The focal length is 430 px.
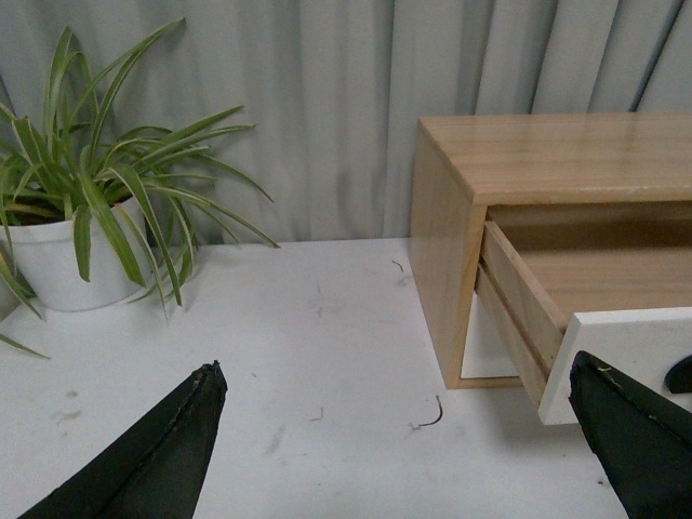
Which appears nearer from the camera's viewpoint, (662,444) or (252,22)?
(662,444)

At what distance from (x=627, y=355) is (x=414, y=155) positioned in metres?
0.445

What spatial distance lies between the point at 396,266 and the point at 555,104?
30.3 centimetres

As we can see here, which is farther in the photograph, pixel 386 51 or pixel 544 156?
pixel 386 51

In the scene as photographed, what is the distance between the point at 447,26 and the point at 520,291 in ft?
1.278

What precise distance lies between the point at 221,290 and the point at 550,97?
19.90 inches

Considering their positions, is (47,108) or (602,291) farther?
(47,108)

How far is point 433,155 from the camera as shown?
457 mm

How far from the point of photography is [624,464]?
83 millimetres

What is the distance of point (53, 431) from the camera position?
1.268 feet

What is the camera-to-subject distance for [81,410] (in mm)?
407

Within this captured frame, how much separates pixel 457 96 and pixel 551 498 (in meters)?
0.474

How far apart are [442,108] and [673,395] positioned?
45.0 centimetres

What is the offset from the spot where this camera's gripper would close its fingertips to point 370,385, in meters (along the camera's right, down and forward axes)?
(0.016, 0.099, 0.333)

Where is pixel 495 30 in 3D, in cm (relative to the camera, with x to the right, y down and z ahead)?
(18.3, -28.7, 52.3)

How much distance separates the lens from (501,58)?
543 millimetres

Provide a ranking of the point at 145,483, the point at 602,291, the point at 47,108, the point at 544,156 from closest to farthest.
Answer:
the point at 145,483 → the point at 602,291 → the point at 544,156 → the point at 47,108

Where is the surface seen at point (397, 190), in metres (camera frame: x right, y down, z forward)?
(0.076, -0.111, 0.641)

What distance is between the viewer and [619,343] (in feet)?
0.687

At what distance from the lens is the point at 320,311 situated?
540mm

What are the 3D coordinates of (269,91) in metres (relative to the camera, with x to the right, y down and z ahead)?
(-0.100, -0.229, 0.565)

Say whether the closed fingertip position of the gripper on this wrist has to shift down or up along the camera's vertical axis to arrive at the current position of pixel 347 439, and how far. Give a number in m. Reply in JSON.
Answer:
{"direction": "down", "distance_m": 0.132}

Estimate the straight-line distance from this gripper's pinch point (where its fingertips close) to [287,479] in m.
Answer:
0.294

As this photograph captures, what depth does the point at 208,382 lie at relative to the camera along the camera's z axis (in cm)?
9.1

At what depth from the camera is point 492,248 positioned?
12.91 inches

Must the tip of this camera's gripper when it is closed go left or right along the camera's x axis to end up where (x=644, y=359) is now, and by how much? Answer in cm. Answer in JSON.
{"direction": "right", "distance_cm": 14.2}

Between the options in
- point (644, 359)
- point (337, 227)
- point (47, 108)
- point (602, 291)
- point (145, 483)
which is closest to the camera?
point (145, 483)
